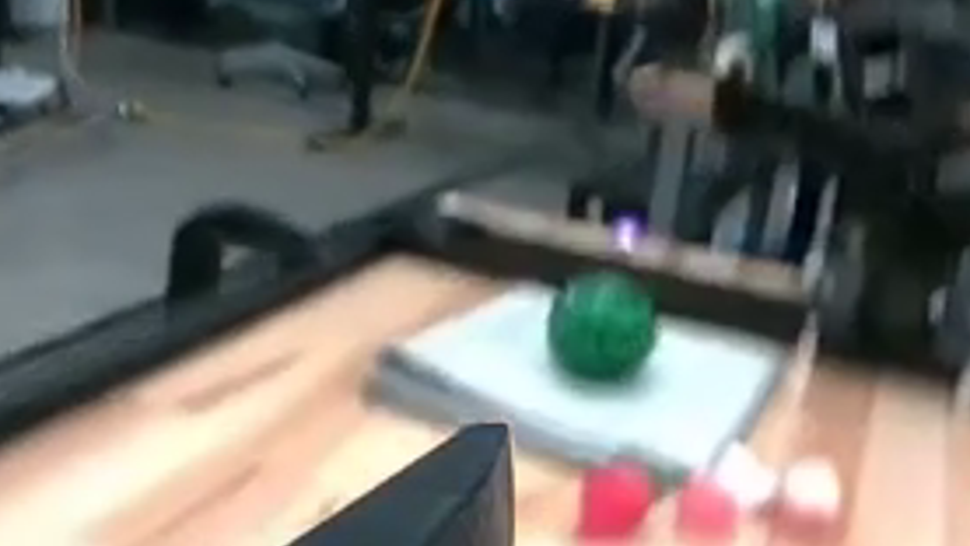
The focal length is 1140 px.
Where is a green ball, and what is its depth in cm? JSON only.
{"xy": [600, 309], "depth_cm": 62.6}
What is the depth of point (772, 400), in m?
0.673
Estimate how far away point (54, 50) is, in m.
4.279
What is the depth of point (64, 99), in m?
4.102
